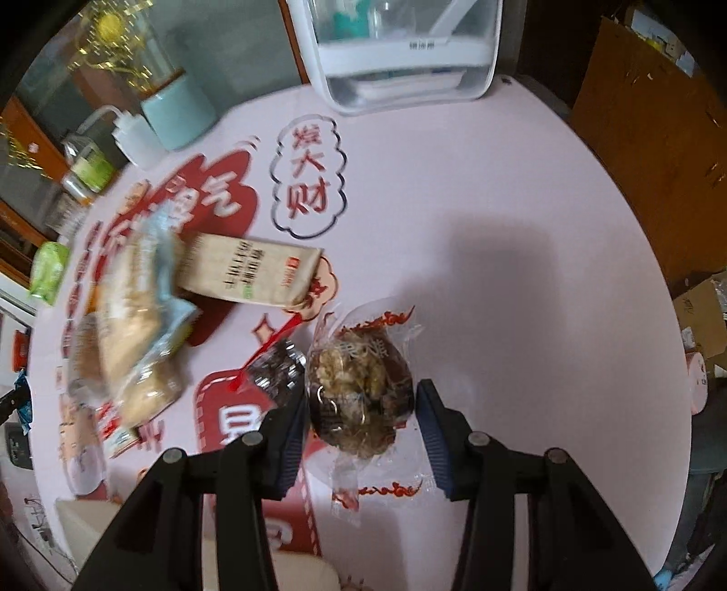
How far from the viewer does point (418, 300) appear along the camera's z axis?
0.669 ft

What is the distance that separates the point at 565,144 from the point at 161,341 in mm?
506

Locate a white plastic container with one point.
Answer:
(400, 54)

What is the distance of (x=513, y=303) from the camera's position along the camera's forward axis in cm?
19.5

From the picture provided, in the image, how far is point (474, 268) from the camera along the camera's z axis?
0.682 ft

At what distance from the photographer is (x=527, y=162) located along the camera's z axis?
0.245m

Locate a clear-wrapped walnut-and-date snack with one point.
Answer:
(359, 387)

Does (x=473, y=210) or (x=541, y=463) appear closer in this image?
(x=541, y=463)

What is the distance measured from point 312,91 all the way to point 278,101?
5.8 cm

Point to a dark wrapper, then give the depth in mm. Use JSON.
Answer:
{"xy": [277, 373], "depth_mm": 177}

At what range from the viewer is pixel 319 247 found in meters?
0.229

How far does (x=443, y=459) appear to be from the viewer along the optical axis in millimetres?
74

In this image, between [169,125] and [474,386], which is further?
[169,125]

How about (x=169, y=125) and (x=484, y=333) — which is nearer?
(x=484, y=333)

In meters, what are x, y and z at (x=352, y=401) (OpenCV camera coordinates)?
(-0.005, 0.034, 0.103)

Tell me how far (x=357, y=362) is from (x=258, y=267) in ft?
0.449

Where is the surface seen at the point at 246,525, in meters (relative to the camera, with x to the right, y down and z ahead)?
(-0.026, 0.046, 0.043)

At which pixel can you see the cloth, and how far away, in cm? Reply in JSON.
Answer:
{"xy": [500, 227], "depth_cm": 21.9}

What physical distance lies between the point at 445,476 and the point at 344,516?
5.32 inches

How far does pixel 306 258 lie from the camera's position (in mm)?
215

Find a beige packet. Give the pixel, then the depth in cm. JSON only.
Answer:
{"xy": [249, 272], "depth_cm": 20.3}

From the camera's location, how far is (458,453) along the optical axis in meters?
0.071

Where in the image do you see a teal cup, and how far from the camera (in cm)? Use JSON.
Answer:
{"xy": [177, 113], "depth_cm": 27.3}
